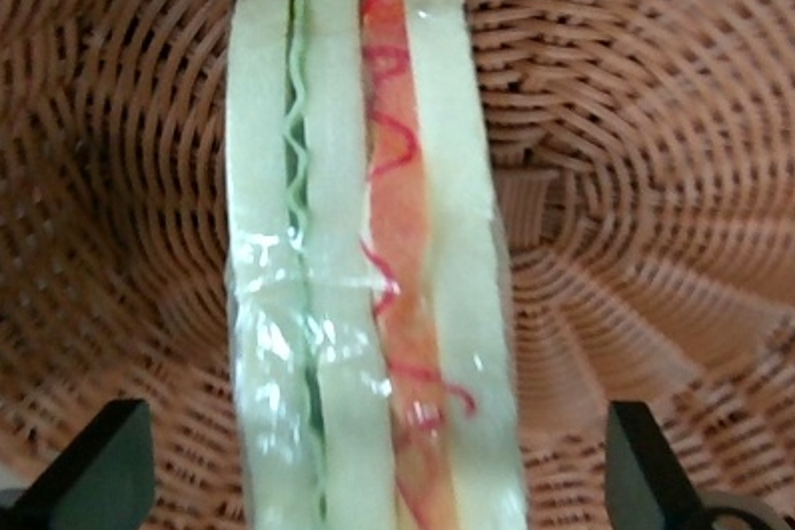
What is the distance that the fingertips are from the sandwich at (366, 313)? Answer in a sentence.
Right now, the sandwich at (366, 313) is 1.5in from the gripper tips.
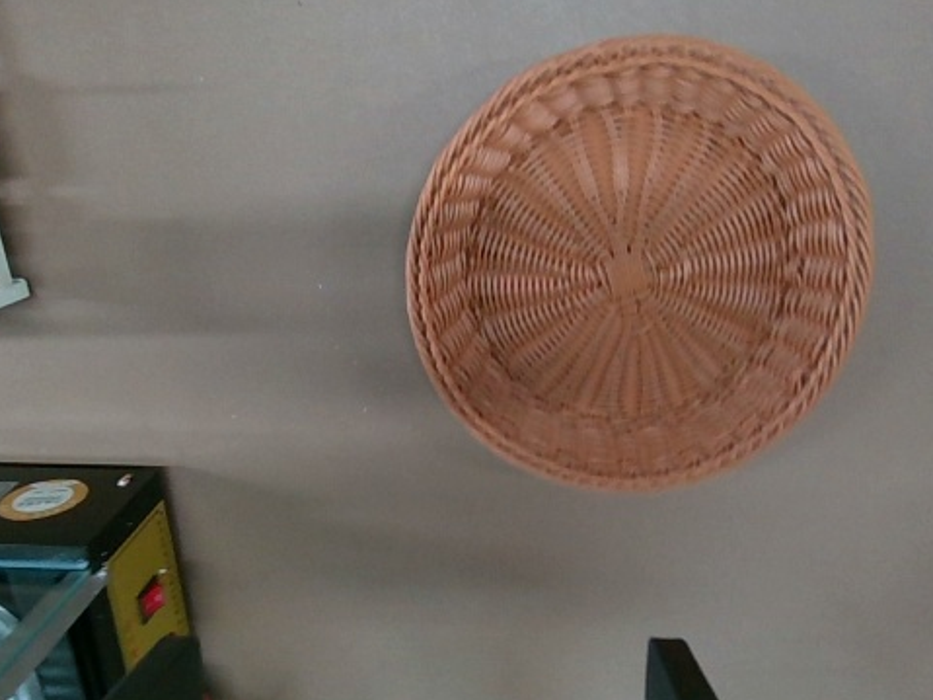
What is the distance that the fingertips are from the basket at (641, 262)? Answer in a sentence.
Right now, the basket at (641, 262) is 15.6in from the gripper tips.
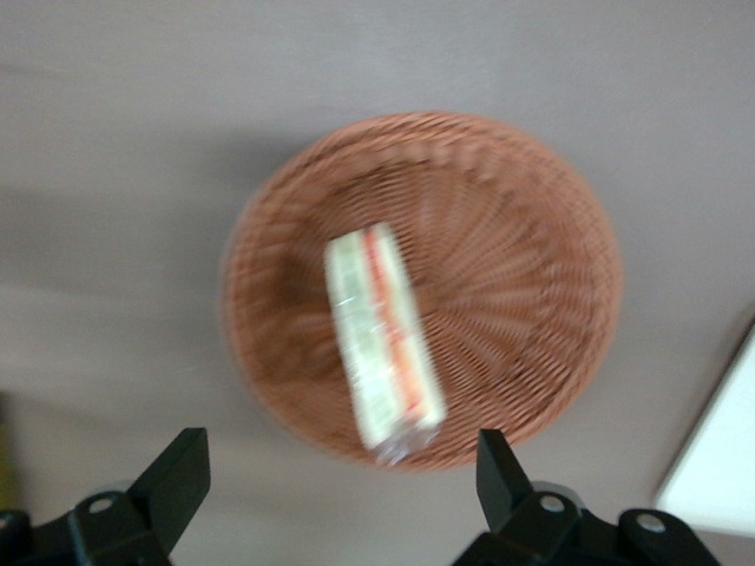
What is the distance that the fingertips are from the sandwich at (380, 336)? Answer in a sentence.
Right now, the sandwich at (380, 336) is 5.6in from the gripper tips.
